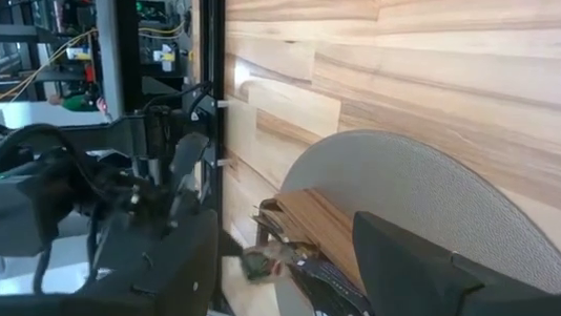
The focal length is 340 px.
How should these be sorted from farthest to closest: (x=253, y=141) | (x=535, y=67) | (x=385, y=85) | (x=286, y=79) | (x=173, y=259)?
(x=253, y=141) → (x=286, y=79) → (x=385, y=85) → (x=535, y=67) → (x=173, y=259)

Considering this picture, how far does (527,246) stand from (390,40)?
168mm

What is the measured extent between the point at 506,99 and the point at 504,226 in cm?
7.5

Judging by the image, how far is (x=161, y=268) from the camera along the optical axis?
0.213 ft

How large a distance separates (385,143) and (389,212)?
0.058m

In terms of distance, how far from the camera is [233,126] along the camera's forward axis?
0.567 m

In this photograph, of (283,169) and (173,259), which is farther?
(283,169)

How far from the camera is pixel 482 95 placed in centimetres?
21.6

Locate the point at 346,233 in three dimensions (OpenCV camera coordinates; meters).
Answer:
(0.059, 0.068, 0.310)

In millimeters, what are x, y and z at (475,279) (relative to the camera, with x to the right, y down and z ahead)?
(37, 23, 66)

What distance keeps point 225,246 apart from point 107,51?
27.85 inches

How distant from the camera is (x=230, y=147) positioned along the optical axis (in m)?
0.592

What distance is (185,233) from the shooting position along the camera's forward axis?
0.084 metres

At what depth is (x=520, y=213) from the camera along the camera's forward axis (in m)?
0.203

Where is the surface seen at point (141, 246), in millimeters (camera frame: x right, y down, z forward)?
(-115, 73, 272)

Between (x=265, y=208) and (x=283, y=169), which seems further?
(x=283, y=169)

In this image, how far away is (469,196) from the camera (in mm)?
228

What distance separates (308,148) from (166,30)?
4151mm

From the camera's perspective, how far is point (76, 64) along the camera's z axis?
164.45 inches

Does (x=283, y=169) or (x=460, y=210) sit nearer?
(x=460, y=210)

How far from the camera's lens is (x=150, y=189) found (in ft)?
1.024

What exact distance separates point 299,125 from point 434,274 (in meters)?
0.332

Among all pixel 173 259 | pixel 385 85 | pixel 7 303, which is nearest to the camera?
pixel 7 303
